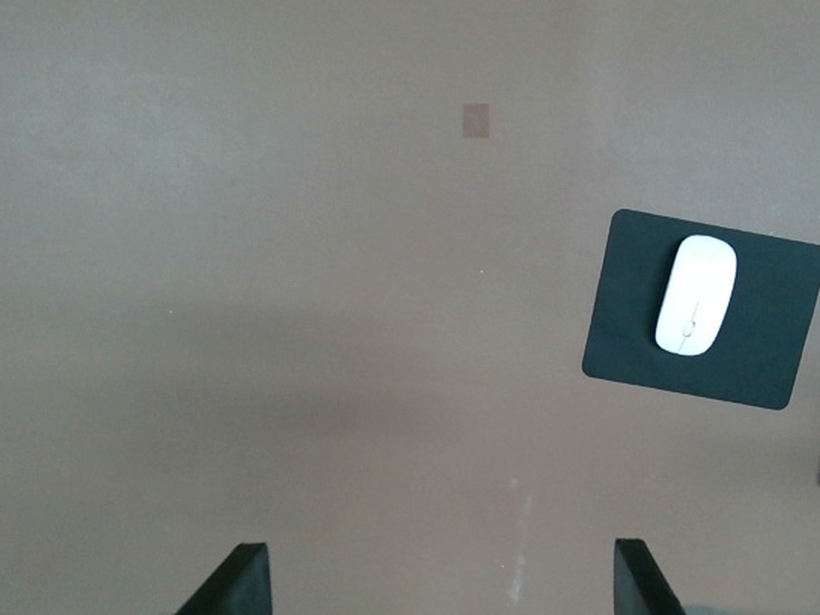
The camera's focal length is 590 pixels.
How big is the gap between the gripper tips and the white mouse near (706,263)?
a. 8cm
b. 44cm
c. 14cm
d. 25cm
b. 44cm
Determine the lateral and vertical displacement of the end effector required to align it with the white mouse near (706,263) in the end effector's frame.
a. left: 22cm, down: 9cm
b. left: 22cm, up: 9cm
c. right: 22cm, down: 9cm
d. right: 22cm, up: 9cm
d. right: 22cm, up: 9cm
